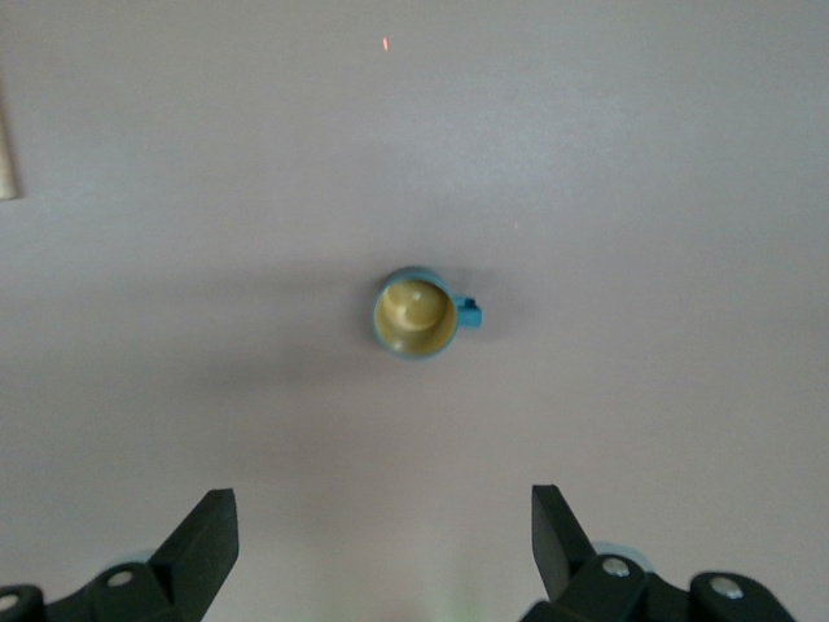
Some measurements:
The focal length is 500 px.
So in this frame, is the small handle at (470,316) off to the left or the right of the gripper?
Right
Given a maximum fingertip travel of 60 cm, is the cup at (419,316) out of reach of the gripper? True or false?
False
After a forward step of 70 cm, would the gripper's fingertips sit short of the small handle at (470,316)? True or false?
False
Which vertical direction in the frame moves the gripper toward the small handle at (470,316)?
Up
